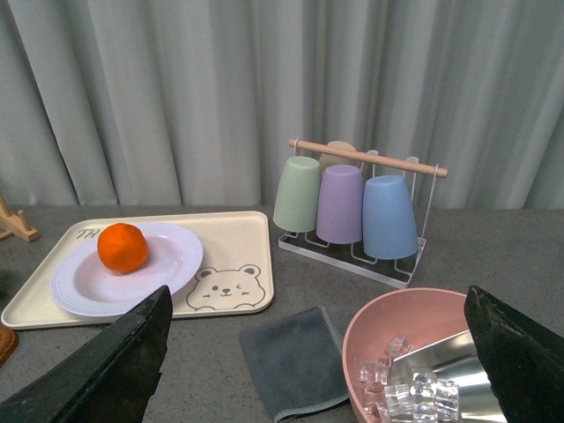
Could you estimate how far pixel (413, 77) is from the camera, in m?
0.639 meters
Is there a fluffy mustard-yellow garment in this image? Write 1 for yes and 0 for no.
0
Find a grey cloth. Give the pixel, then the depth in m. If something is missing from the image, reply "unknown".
(295, 361), 0.418 meters
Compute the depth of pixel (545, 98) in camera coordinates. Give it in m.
0.634 meters
